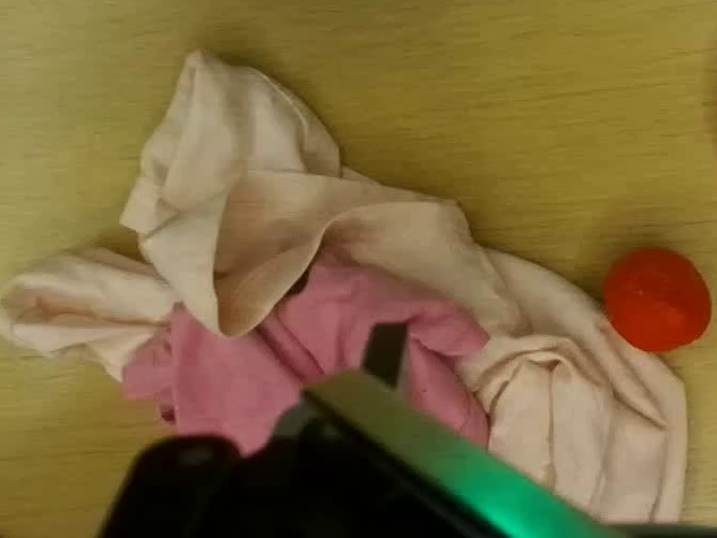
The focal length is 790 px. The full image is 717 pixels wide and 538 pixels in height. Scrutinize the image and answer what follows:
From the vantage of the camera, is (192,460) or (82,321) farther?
(82,321)

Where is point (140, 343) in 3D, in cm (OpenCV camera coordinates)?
(-9.2, 3.1, 35.6)

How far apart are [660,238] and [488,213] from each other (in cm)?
7.8

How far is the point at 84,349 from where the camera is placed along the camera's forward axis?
416 mm

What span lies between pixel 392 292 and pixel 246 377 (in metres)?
0.070

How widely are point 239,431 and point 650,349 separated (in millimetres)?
175

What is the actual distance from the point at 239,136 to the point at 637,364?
20.2 centimetres

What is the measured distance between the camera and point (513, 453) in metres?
0.346

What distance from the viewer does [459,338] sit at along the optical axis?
31.3 cm

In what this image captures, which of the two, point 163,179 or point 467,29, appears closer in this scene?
point 467,29

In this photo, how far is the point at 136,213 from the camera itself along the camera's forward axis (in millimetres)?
381

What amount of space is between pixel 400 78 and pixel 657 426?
0.639ft

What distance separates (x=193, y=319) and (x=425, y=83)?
0.456ft

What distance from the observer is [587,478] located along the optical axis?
0.338m

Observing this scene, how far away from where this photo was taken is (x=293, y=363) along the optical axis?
32.8 cm

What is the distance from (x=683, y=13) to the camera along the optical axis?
30.8 cm

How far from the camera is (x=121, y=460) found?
0.437 meters

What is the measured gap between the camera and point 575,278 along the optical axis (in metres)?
0.352

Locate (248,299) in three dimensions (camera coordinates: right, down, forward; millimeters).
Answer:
(-41, 11, 310)

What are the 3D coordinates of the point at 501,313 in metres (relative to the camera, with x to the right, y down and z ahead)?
(0.062, 0.019, 0.335)

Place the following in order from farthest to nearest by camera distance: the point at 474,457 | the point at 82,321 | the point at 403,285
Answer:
the point at 82,321 → the point at 403,285 → the point at 474,457

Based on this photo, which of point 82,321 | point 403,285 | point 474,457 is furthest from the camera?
point 82,321
